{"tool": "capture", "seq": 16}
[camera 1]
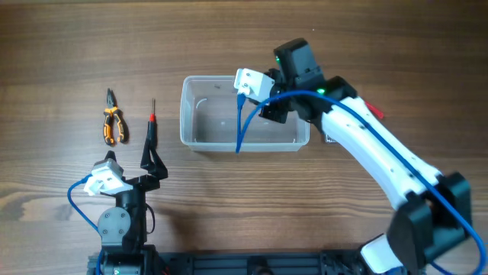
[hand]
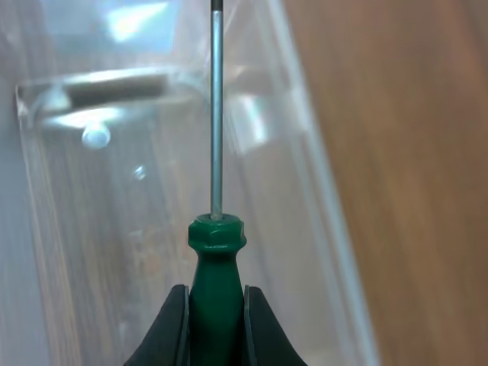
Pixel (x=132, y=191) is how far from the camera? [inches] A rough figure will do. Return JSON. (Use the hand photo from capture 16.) {"answer_in": 10}
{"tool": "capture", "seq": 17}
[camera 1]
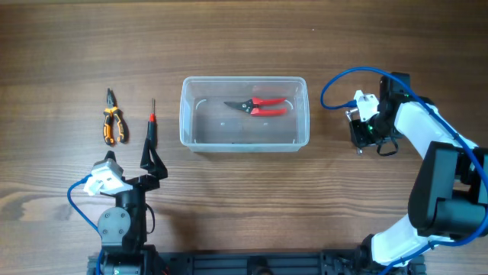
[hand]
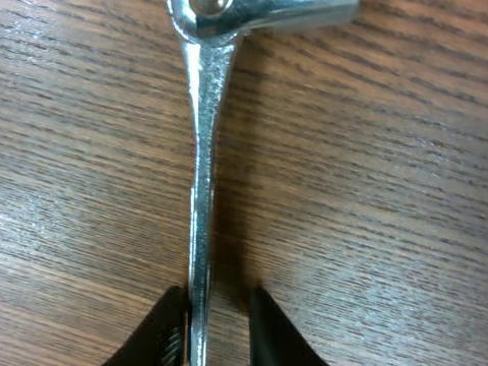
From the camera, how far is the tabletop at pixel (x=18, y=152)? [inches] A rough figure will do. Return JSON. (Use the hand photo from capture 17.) {"answer_in": 3}
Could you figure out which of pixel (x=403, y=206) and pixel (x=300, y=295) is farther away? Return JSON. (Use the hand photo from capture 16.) {"answer": "pixel (x=403, y=206)"}
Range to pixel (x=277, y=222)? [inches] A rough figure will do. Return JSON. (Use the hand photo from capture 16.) {"answer_in": 11}
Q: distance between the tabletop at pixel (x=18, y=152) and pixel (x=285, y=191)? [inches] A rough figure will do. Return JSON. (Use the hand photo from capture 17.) {"answer_in": 3}
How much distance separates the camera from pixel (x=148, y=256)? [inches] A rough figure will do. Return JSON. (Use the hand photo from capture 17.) {"answer_in": 4}
